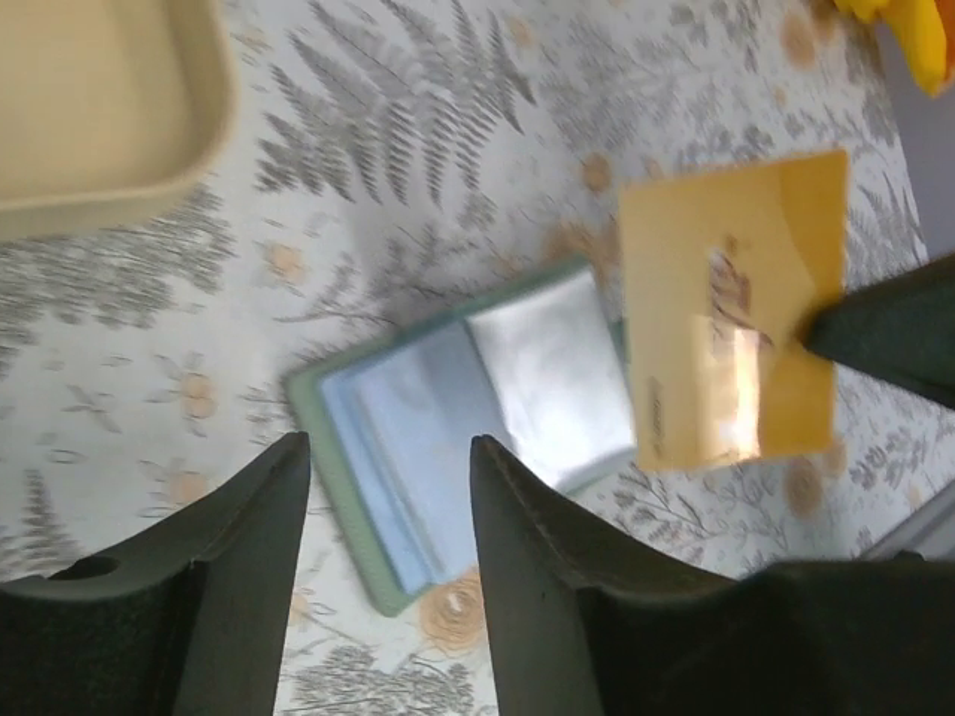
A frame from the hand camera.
If the end effector travels 3 centimeters straight along where it's pointed, does it stop short of the floral table cover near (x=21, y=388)? Return a boolean.
Answer: true
For the next grasp on the floral table cover, shift left or shift right?
Answer: left
I need to line up with the beige oval tray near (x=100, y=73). How far sideways? A rough figure will do.
Answer: 10 centimeters to the left
How far forward, along the gripper's axis, is the beige oval tray from the tips of the jaws? A rough figure will do.
Answer: about 14 centimeters
